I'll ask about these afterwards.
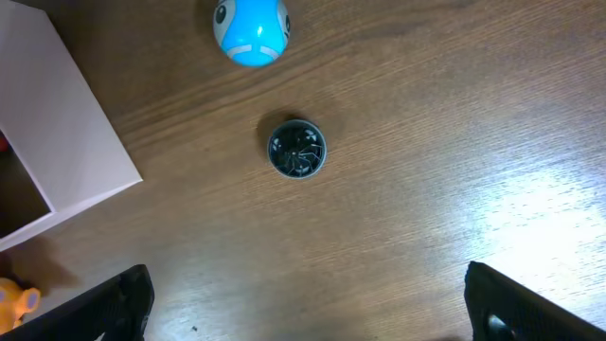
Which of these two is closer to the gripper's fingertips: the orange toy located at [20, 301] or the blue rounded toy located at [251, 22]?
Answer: blue rounded toy
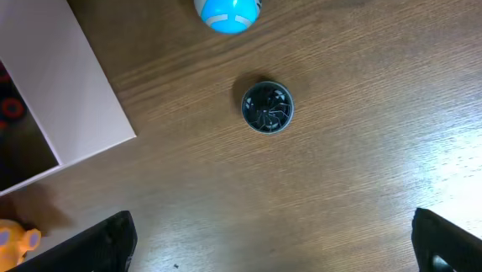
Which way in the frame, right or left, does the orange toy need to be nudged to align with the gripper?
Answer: right
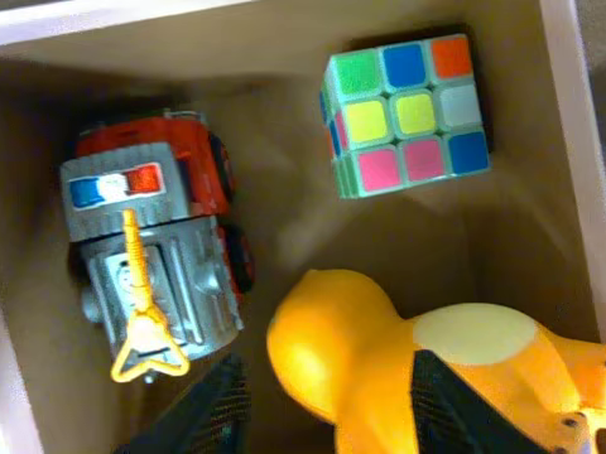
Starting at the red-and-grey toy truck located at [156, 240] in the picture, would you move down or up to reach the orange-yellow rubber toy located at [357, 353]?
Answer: down
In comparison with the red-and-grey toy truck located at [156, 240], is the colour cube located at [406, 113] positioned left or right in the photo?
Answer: right
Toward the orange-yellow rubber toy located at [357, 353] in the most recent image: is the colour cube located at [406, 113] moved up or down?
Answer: down
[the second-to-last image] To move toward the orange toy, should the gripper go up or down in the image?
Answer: down
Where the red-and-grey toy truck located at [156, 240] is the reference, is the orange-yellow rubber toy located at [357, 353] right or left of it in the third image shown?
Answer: right
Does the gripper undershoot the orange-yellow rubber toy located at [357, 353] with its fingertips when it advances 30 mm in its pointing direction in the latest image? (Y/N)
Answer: Y
